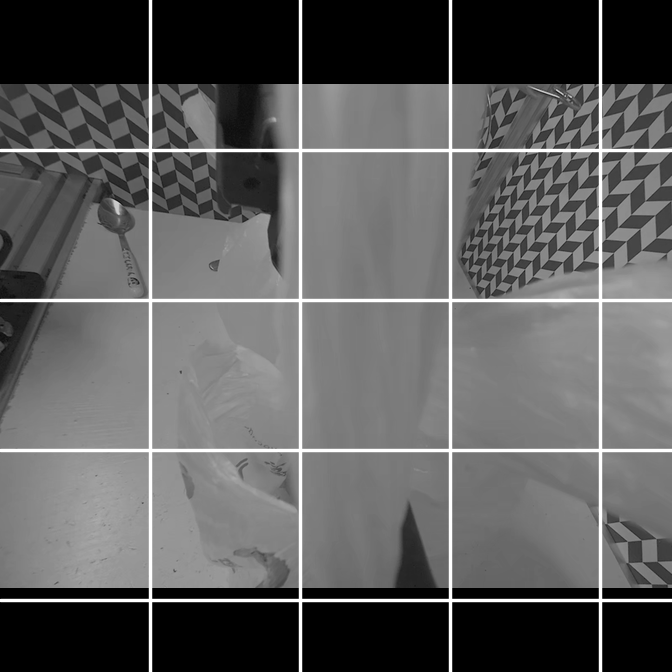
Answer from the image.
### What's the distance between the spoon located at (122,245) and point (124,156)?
147 mm

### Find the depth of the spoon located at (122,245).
469 mm

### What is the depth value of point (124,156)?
503 mm

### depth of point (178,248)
501 mm

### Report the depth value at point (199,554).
281 mm

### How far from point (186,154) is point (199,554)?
538 mm

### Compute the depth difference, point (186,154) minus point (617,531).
141 mm

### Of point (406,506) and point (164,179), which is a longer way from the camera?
Point (164,179)

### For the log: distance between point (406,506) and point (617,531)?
553 mm

